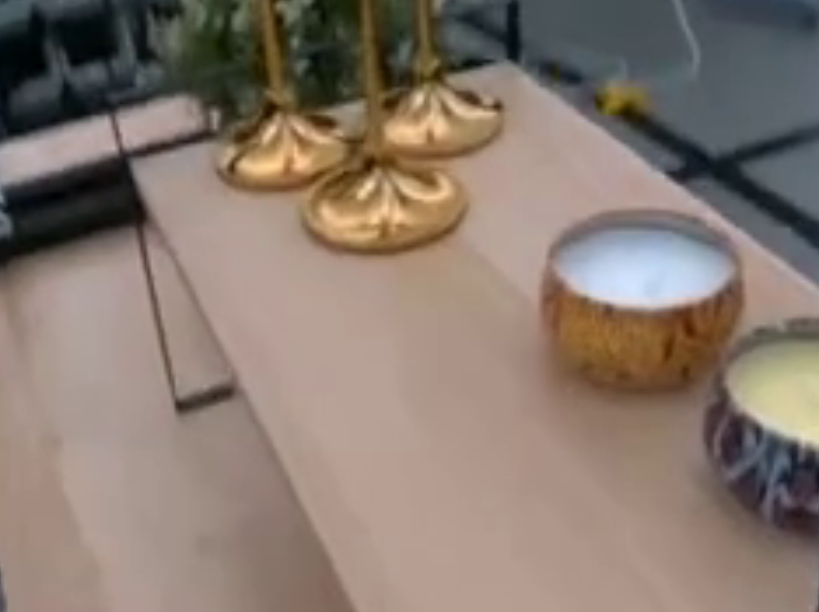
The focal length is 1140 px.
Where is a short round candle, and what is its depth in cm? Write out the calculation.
Position in the image: (642, 271)
Endpoints: (544, 299), (740, 299)
Apparent span = 740 - 544 = 196 px
Actual span ≈ 5.8 cm
Distance from the camera = focal length × actual span / apparent span = 1140 × 5.8 / 196 = 33.7 cm
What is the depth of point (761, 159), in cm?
243.9
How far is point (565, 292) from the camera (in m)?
0.349
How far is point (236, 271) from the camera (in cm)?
44.7
